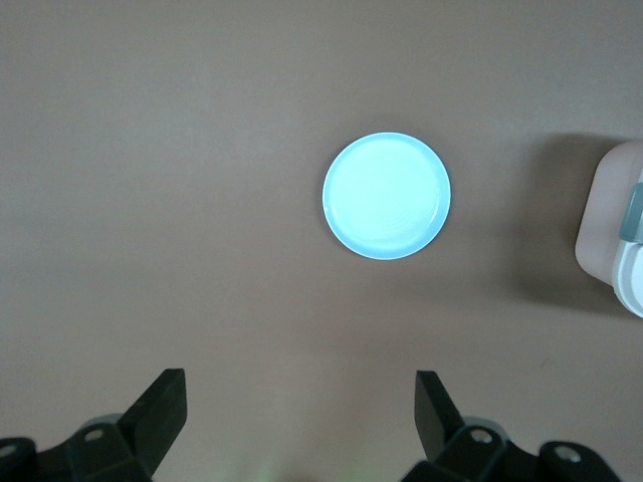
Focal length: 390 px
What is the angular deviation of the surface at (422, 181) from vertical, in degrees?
86
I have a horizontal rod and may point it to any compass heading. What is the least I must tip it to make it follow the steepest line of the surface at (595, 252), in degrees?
82
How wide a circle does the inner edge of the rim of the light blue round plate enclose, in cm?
17
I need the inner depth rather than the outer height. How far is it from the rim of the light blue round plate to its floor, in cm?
1
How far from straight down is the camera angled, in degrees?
11
